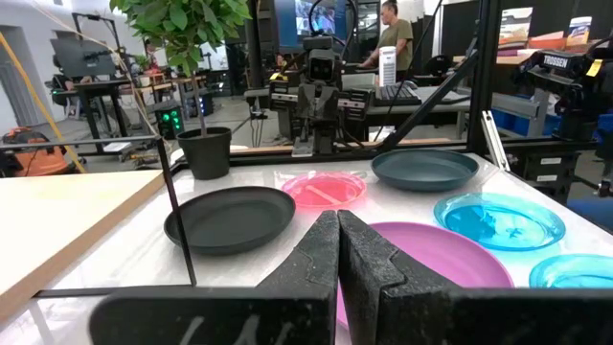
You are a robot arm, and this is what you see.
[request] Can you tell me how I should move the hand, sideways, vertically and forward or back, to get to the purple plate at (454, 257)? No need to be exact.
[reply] Should be 15 cm right, 15 cm down and 20 cm forward.
